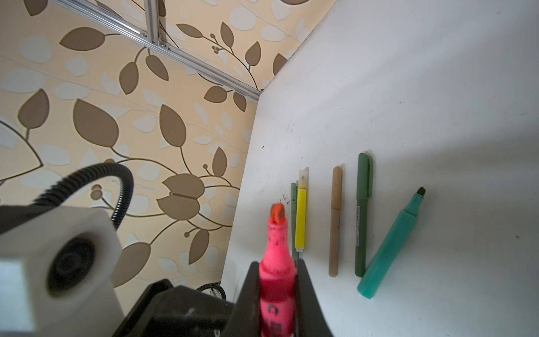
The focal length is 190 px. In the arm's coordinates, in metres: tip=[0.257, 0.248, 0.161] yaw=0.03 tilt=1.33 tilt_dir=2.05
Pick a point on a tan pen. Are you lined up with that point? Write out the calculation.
Tan pen: pixel (337, 171)
Going straight down, the gripper lands at: (433, 285)
Error right in the image ~ -0.064 m
Error up in the image ~ 0.137 m
Image right, in the arm's axes = (cos(yaw), sin(yaw)) = (cos(0.03), sin(0.03)) = (1.000, 0.030)
Image up, in the arm's axes = (-sin(yaw), cos(yaw)) = (-0.030, 1.000)
Move = error right * image right + error up * image up = -0.064 * (1.000, 0.030) + 0.137 * (-0.030, 1.000) = (-0.068, 0.135) m
Target = tip + move = (0.257, 0.248) + (-0.068, 0.135) = (0.189, 0.383) m
Length of the move = sqrt((-0.068)**2 + 0.135**2) = 0.151 m
Lined up (within 0.02 m)? 0.151 >= 0.02, so no
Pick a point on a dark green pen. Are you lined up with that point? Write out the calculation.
Dark green pen: pixel (363, 193)
Going straight down, the gripper lands at: (433, 285)
Error right in the image ~ -0.035 m
Error up in the image ~ 0.092 m
Image right, in the arm's axes = (cos(yaw), sin(yaw)) = (cos(0.03), sin(0.03)) = (1.000, 0.030)
Image up, in the arm's axes = (-sin(yaw), cos(yaw)) = (-0.030, 1.000)
Move = error right * image right + error up * image up = -0.035 * (1.000, 0.030) + 0.092 * (-0.030, 1.000) = (-0.038, 0.091) m
Target = tip + move = (0.257, 0.248) + (-0.038, 0.091) = (0.219, 0.339) m
Length of the move = sqrt((-0.038)**2 + 0.091**2) = 0.099 m
Lined up (within 0.02 m)? 0.099 >= 0.02, so no
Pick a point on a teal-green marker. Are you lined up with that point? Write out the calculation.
Teal-green marker: pixel (397, 235)
Going straight down, the gripper lands at: (433, 285)
Error right in the image ~ -0.014 m
Error up in the image ~ 0.040 m
Image right, in the arm's axes = (cos(yaw), sin(yaw)) = (cos(0.03), sin(0.03)) = (1.000, 0.030)
Image up, in the arm's axes = (-sin(yaw), cos(yaw)) = (-0.030, 1.000)
Move = error right * image right + error up * image up = -0.014 * (1.000, 0.030) + 0.040 * (-0.030, 1.000) = (-0.015, 0.040) m
Target = tip + move = (0.257, 0.248) + (-0.015, 0.040) = (0.242, 0.288) m
Length of the move = sqrt((-0.015)**2 + 0.040**2) = 0.043 m
Lined up (within 0.02 m)? 0.043 >= 0.02, so no
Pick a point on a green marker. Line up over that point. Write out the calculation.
Green marker: pixel (292, 185)
Going straight down, the gripper lands at: (433, 285)
Error right in the image ~ -0.172 m
Error up in the image ~ 0.166 m
Image right, in the arm's axes = (cos(yaw), sin(yaw)) = (cos(0.03), sin(0.03)) = (1.000, 0.030)
Image up, in the arm's axes = (-sin(yaw), cos(yaw)) = (-0.030, 1.000)
Move = error right * image right + error up * image up = -0.172 * (1.000, 0.030) + 0.166 * (-0.030, 1.000) = (-0.177, 0.161) m
Target = tip + move = (0.257, 0.248) + (-0.177, 0.161) = (0.080, 0.409) m
Length of the move = sqrt((-0.177)**2 + 0.161**2) = 0.239 m
Lined up to begin with (within 0.02 m)? 0.239 >= 0.02, so no
